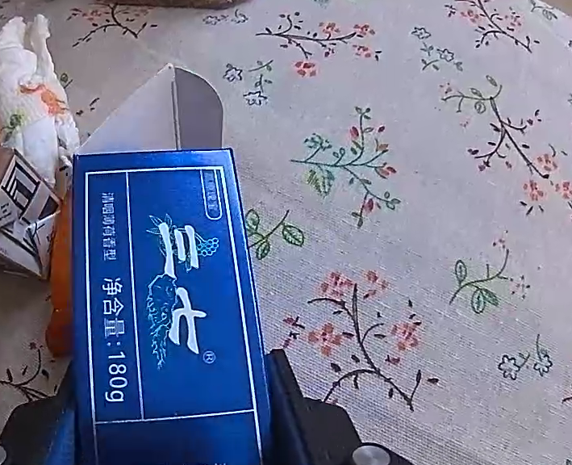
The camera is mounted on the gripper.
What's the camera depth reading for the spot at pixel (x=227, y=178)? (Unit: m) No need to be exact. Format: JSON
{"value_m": 0.12}
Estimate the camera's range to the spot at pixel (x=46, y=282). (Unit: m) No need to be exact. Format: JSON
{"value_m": 0.18}
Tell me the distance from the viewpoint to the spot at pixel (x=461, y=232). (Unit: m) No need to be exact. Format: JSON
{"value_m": 0.19}
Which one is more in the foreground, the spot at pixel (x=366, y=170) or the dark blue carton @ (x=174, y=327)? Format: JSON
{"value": "dark blue carton @ (x=174, y=327)"}
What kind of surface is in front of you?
It is a surface covered with a pale cloth printed with sprigs of red flowers and green leaves.
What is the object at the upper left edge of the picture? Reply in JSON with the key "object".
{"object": "crumpled white tissue-like item with orange and green markings"}
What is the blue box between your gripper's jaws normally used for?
It is normally used to package and protect a product for sale.
